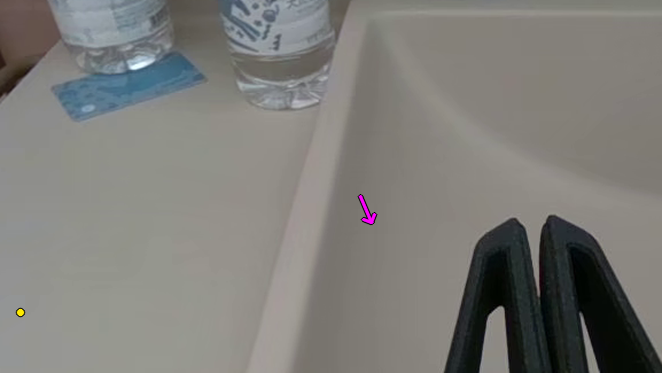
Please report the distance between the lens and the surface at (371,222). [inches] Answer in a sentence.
From where the picture was taken, the surface at (371,222) is about 13 inches away.

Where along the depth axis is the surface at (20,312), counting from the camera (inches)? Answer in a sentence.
In camera coordinates, the surface at (20,312) has a depth of 14 inches.

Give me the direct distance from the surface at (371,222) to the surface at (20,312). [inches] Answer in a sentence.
The actual distance between the surface at (371,222) and the surface at (20,312) is close to 6 inches.

